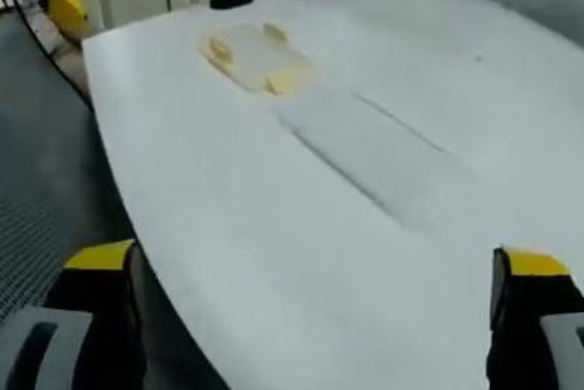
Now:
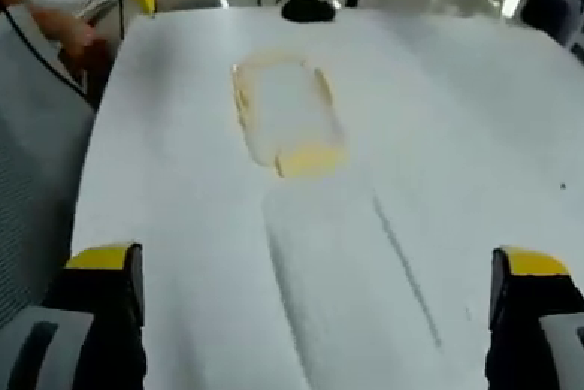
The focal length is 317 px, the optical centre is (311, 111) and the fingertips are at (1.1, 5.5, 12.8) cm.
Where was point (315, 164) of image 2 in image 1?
[300, 80]
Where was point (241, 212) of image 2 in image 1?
[260, 122]
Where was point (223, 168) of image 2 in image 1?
[229, 100]
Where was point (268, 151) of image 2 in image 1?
[257, 81]
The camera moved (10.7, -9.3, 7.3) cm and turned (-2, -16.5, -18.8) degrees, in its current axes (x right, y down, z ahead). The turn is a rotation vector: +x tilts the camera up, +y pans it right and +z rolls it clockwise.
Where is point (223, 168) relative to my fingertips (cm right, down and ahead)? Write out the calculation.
In image 1: (229, 100)
Lens distortion: small
Corrected for the turn = (229, 100) rotated by (2, 16.5, 18.8) degrees = (330, 79)
Parallax in x = 330 − 223 = 107 px
Pixels from centre = 330 − 311 = 19 px
Depth = (focal length × move right − pixels from centre × move ahead) / parallax = (317 × 10.7 − 19 × 7.3) / 107 = (3391.9 − 138.7) / 107 = 3253.2 / 107 = 30.4 cm
Right of the camera ≈ -8.8 cm
Down from the camera ≈ 5.7 cm
Offset = (right, down, depth) − fingertips = (-8.8, 5.7, 30.4) − (1.1, 5.5, 12.8) = (-9.9, 0.2, 17.6) cm
Would the fingertips close on that exact spot? no
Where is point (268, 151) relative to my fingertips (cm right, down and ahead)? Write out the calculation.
In image 1: (257, 81)
Lens distortion: small
Corrected for the turn = (257, 81) rotated by (2, 16.5, 18.8) degrees = (362, 69)
Parallax in x = 362 − 268 = 94 px
Pixels from centre = 362 − 311 = 51 px
Depth = (focal length × move right − pixels from centre × move ahead) / parallax = (317 × 10.7 − 51 × 7.3) / 94 = (3391.9 − 372.3) / 94 = 3019.6 / 94 = 32.1 cm
Right of the camera ≈ -4.5 cm
Down from the camera ≈ 4.2 cm
Offset = (right, down, depth) − fingertips = (-4.5, 4.2, 32.1) − (1.1, 5.5, 12.8) = (-5.6, -1.3, 19.3) cm
Would the fingertips close on that exact spot? no
